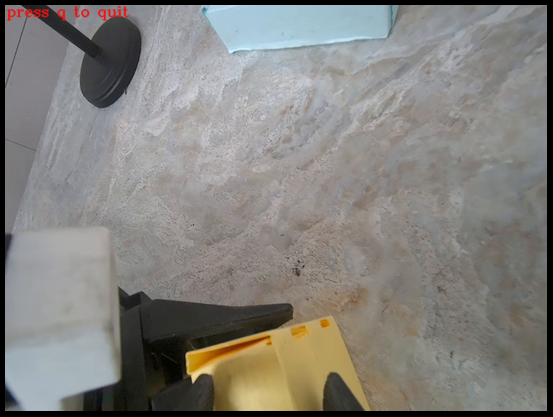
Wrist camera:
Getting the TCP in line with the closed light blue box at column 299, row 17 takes 3.0 cm right and 14.1 cm up.
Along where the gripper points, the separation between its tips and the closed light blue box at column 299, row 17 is 18.4 cm.
